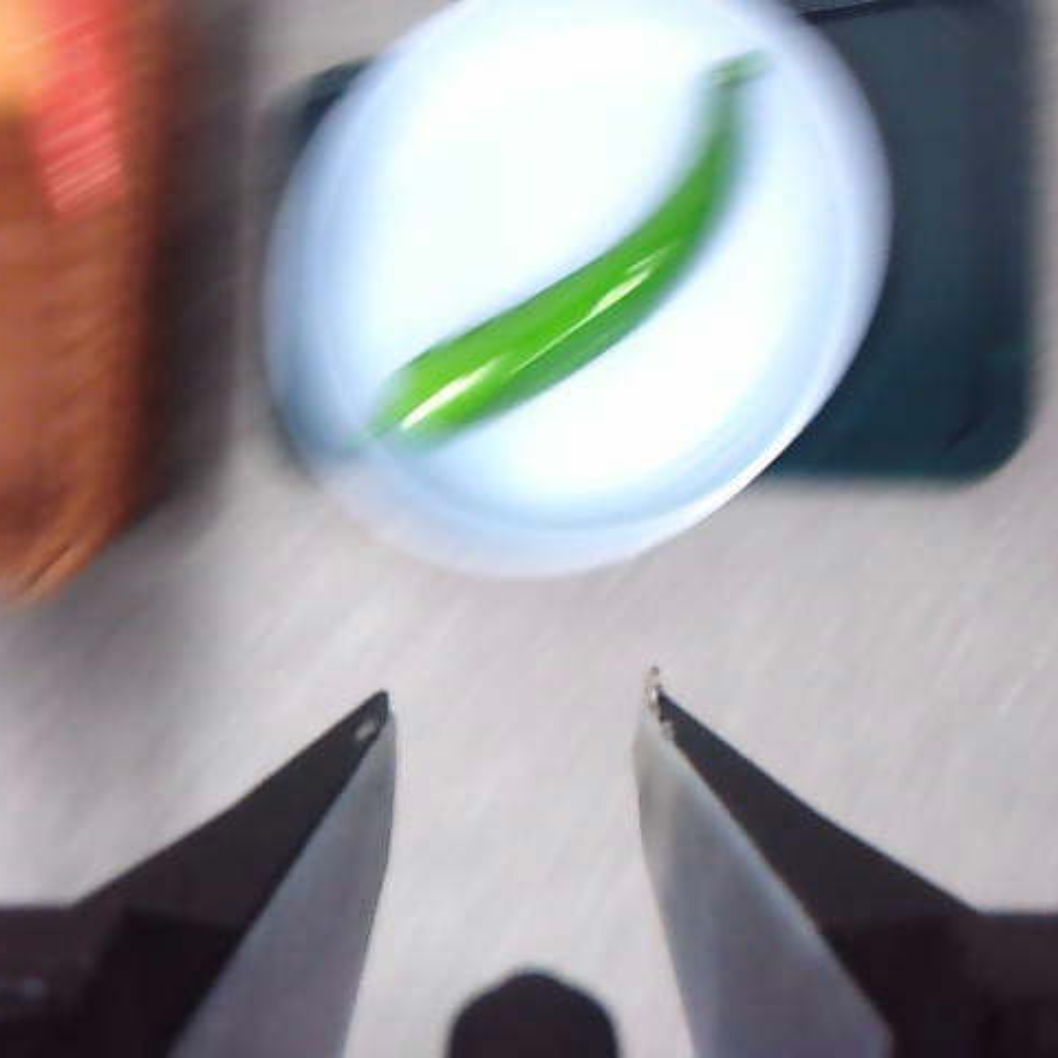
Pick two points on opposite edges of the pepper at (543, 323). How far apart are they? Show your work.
Actual size ≈ 14.3 cm
Edges: (421, 441), (738, 138)
Size in pixels = sqrt((738 - 421)^2 + (441 - 138)^2) = 439 px
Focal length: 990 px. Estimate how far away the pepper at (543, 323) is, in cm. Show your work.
Depth = focal length * actual size / size in pixels = 990 * 14.3 / 439 = 32.2 cm
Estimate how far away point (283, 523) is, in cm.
38.9
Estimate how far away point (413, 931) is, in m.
0.353
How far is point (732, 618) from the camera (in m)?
0.321
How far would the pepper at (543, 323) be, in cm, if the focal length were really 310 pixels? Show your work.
Depth = focal length * actual size / size in pixels = 310 * 14.3 / 439 = 10.1 cm
